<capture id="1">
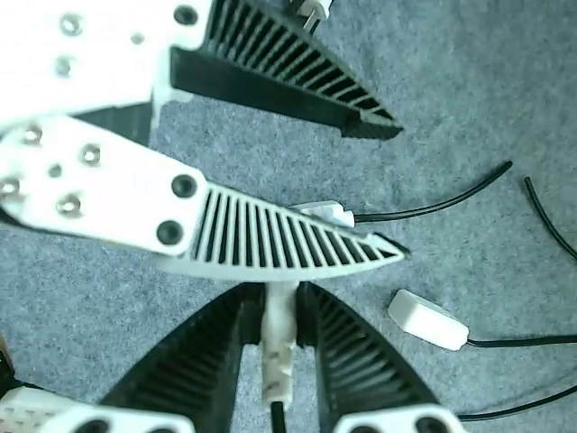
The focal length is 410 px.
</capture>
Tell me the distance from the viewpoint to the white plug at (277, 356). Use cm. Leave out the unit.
11.6

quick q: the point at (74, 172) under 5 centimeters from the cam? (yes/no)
No

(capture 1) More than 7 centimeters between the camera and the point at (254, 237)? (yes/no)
Yes

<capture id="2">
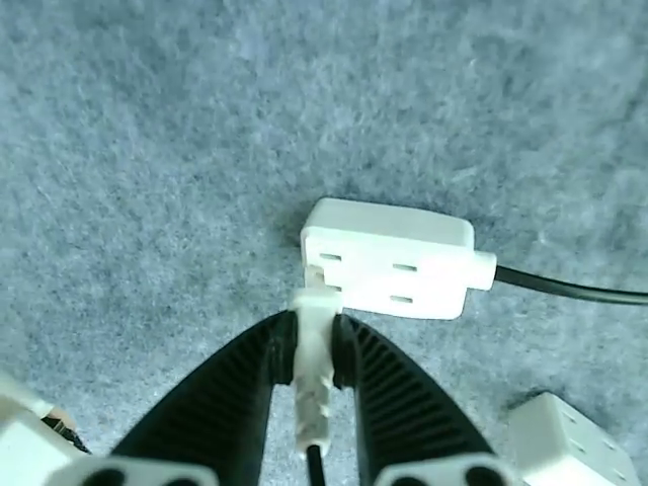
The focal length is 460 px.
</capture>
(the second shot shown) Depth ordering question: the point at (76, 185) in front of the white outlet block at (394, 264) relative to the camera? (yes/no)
No

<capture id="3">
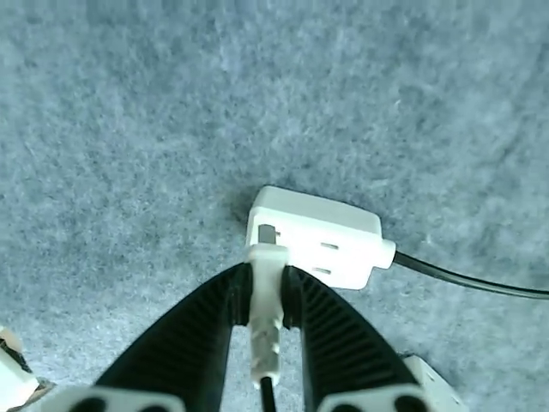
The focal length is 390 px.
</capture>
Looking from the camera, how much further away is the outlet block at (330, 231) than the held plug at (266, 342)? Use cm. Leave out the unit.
2.4

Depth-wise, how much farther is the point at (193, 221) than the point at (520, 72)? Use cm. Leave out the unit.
3.6

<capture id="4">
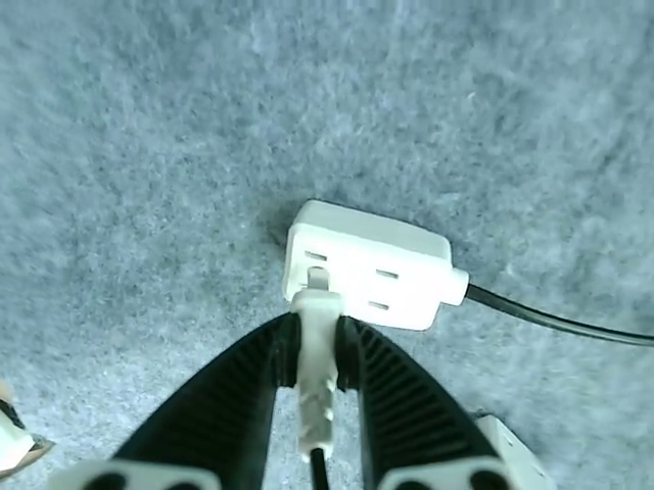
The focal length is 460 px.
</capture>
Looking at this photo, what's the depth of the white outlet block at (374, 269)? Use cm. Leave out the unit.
13.7

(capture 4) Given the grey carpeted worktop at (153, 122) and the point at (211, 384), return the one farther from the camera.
grey carpeted worktop at (153, 122)

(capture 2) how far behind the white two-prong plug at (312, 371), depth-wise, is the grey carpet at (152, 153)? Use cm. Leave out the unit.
2.6

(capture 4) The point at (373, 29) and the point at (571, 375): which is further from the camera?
point at (571, 375)

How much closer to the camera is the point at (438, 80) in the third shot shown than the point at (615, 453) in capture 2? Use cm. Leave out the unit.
3.9

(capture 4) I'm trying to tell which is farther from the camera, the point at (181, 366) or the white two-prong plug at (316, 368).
point at (181, 366)

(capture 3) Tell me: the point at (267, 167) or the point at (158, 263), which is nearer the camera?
point at (267, 167)

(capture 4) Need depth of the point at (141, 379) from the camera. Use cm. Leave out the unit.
19.0

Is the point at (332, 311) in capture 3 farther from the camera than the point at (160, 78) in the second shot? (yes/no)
No

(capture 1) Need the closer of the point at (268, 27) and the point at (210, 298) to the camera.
point at (268, 27)

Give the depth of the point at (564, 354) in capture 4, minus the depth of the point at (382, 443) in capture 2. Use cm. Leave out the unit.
8.4

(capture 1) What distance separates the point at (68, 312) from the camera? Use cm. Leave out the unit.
24.2

